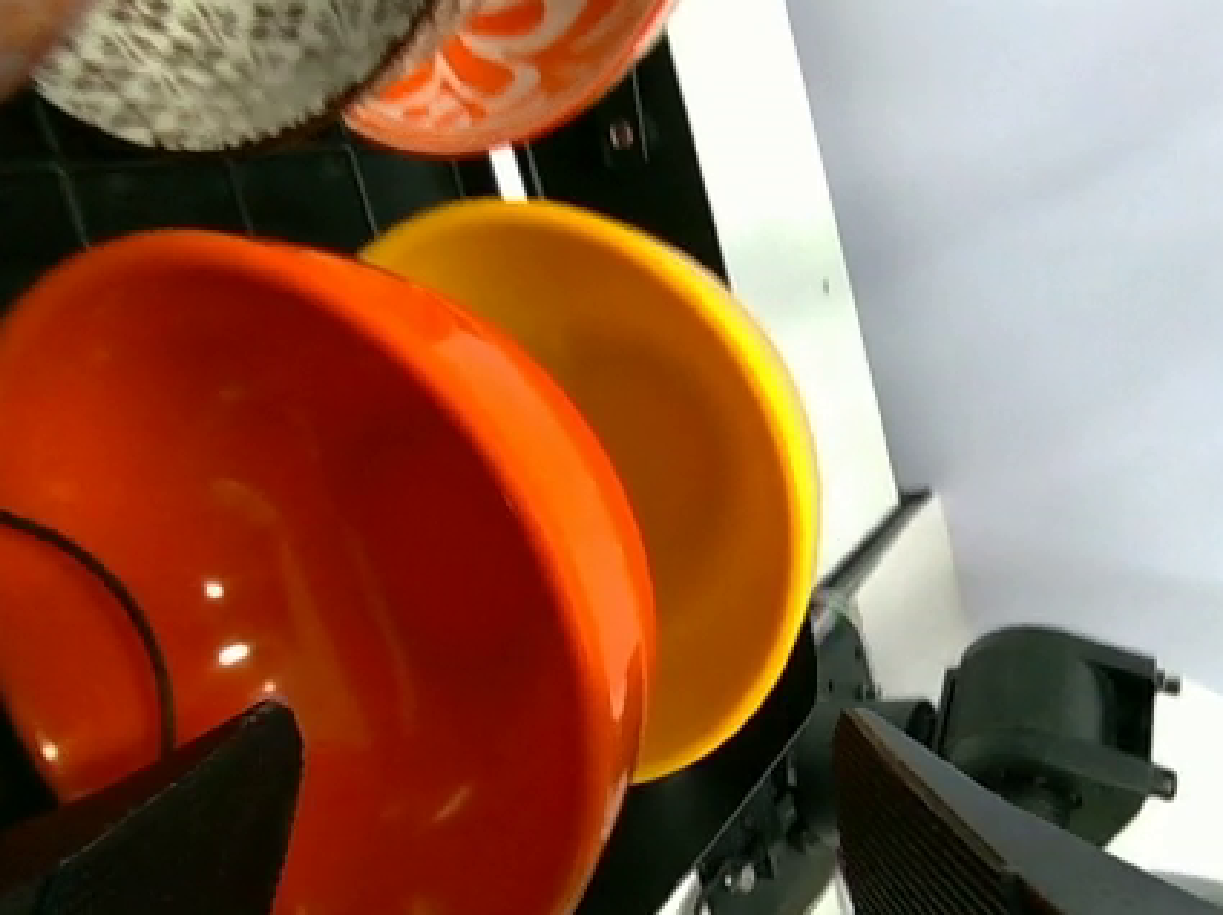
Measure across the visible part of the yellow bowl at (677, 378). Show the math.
True span ~ 9.3 cm
Edge pixels: (518, 202), (770, 684)
Apparent span = sqrt((770 - 518)**2 + (684 - 202)**2) = 544 px
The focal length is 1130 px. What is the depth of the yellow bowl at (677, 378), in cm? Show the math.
Distance = focal length * true span / apparent span = 1130 * 9.3 / 544 = 19.3 cm
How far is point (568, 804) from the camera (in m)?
0.140
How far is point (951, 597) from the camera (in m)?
0.734
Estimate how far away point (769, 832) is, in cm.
47.5
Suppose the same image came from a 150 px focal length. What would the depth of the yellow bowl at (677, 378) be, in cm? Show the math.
Distance = focal length * true span / apparent span = 150 * 9.3 / 544 = 2.6 cm
